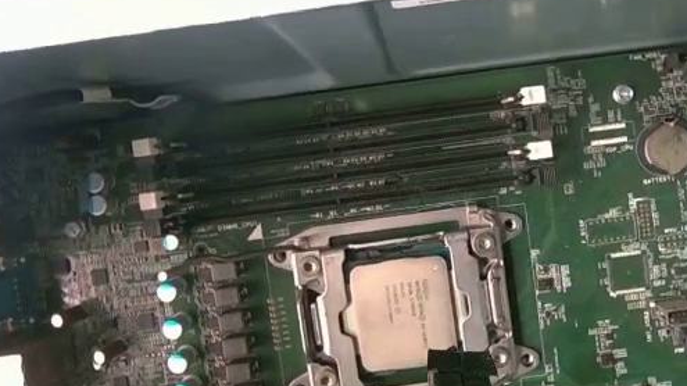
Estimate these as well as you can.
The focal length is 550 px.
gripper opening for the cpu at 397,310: 44 millimeters
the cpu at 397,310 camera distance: 220 millimeters
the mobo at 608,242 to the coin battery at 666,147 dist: 45 millimeters
